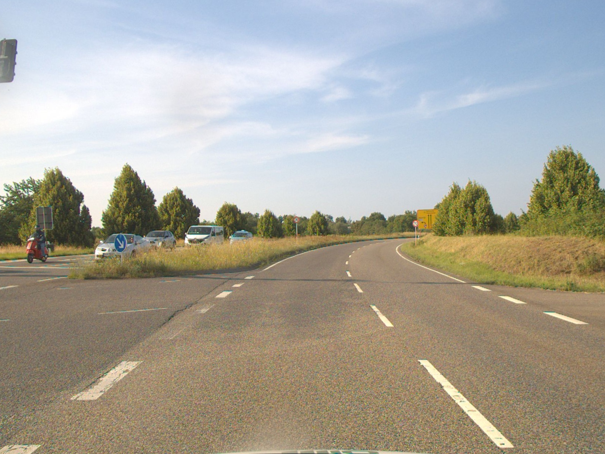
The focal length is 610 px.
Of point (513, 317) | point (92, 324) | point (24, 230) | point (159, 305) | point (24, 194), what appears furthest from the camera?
point (24, 194)

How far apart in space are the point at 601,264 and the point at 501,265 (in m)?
4.10

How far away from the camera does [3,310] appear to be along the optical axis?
39.6 ft

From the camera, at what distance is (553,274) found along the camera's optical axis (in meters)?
22.4

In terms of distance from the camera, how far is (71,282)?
1833 cm

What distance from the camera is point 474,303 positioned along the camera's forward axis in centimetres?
1403

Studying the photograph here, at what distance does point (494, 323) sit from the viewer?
10.9m

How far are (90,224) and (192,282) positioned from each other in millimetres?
45405

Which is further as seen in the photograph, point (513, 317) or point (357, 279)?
point (357, 279)

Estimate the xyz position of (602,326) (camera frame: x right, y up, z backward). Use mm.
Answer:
(5277, -1660, -10790)

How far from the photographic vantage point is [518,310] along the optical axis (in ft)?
42.0

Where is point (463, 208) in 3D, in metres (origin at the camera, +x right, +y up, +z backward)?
(14.00, 1.56, -53.17)

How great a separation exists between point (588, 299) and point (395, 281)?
255 inches

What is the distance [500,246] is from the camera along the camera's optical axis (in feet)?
91.7

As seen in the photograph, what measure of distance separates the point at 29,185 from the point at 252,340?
70.5 meters

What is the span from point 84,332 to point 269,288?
316 inches

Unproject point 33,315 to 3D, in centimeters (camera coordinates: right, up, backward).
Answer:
(-499, -156, -1131)

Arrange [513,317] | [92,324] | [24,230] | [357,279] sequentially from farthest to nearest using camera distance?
[24,230] → [357,279] → [513,317] → [92,324]

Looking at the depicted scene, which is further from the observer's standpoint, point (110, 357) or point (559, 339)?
point (559, 339)

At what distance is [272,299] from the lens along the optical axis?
14662 mm

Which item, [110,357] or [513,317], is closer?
[110,357]

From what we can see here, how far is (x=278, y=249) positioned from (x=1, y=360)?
32863 mm

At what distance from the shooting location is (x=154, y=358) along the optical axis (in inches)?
293
